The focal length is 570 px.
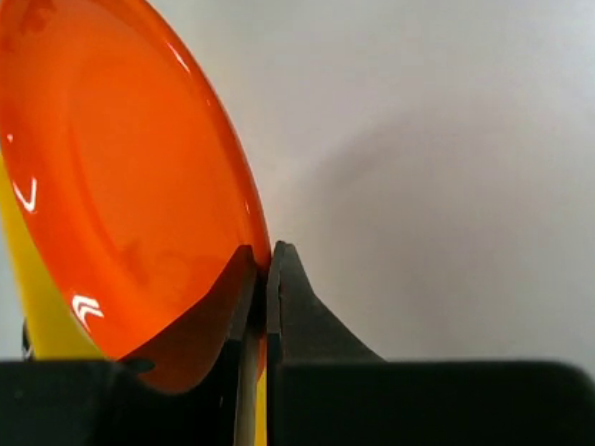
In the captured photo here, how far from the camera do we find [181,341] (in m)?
0.09

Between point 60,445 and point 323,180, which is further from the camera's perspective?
point 323,180

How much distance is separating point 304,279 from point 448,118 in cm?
19.2

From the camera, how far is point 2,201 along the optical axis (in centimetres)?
53.2

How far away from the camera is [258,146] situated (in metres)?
0.37

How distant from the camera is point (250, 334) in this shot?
0.09 m

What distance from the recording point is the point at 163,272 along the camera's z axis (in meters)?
0.20

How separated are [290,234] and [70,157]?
0.17 metres

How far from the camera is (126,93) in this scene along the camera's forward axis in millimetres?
180

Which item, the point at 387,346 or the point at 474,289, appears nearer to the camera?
the point at 474,289

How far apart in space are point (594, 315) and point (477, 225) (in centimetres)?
6.4

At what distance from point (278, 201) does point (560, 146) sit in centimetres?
17.5

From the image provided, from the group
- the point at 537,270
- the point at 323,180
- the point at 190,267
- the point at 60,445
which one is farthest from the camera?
the point at 323,180

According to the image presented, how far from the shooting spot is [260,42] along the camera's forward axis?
1.175 ft

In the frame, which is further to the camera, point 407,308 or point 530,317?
point 407,308

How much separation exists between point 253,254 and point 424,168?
7.13 inches

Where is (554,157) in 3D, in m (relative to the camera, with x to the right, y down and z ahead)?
(0.114, -0.029, 0.249)

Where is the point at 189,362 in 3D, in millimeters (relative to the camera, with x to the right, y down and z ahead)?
(-14, 18, 76)

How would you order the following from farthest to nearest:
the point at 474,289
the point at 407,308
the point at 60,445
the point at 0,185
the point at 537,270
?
the point at 0,185, the point at 407,308, the point at 474,289, the point at 537,270, the point at 60,445

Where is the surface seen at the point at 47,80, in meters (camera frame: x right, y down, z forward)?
(-0.092, -0.053, 0.203)

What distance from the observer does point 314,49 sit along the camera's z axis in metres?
0.33

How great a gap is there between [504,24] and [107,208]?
7.60 inches

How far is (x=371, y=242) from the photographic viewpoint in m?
0.32
